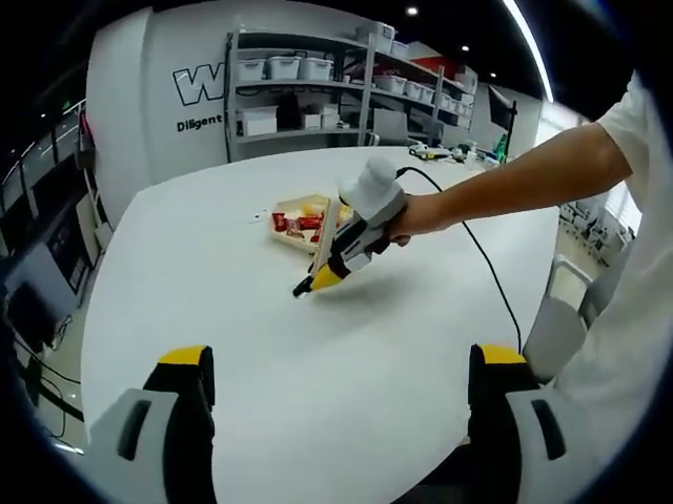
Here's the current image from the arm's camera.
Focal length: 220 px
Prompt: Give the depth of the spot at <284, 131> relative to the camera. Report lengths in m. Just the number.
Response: 1.936

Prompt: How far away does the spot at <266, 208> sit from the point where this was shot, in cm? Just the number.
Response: 56.1

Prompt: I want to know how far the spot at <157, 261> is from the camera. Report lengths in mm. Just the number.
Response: 364

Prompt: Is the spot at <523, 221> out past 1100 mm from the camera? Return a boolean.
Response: false

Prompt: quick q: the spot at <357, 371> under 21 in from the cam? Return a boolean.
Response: true

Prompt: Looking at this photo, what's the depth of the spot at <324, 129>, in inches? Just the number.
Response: 87.1

